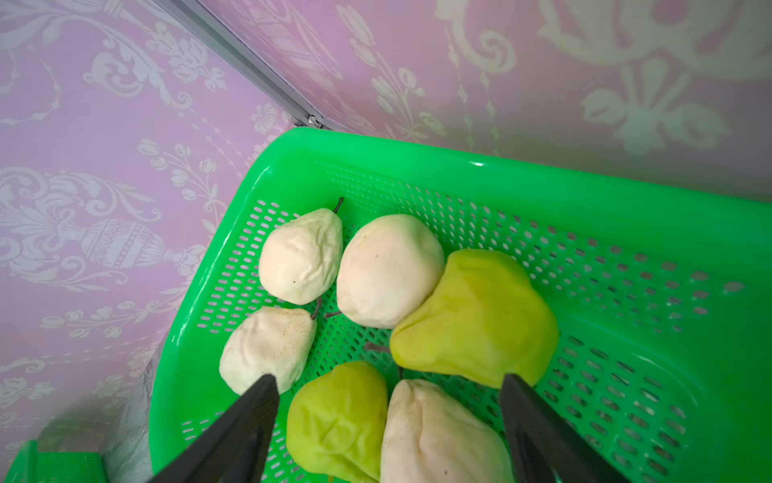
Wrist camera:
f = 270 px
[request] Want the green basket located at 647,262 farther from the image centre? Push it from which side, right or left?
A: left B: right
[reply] A
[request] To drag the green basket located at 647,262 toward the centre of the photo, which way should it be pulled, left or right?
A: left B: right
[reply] A
